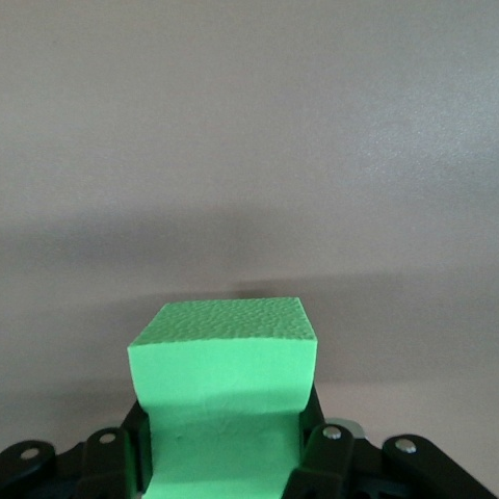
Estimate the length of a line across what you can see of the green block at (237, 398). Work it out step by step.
Physical size ≈ 5.4 cm
Edge pixels: (138, 398), (308, 398)
Size in the image = 308 − 138 = 170 px
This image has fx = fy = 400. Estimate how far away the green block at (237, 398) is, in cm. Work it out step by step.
Distance = focal length × physical size / size in the image = 400 × 5.4 / 170 = 12.7 cm
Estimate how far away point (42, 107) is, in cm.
22.0
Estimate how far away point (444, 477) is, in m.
0.093
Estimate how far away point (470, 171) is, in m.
0.207
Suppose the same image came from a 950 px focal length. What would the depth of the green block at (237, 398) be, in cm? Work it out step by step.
Distance = focal length × physical size / size in the image = 950 × 5.4 / 170 = 30.2 cm
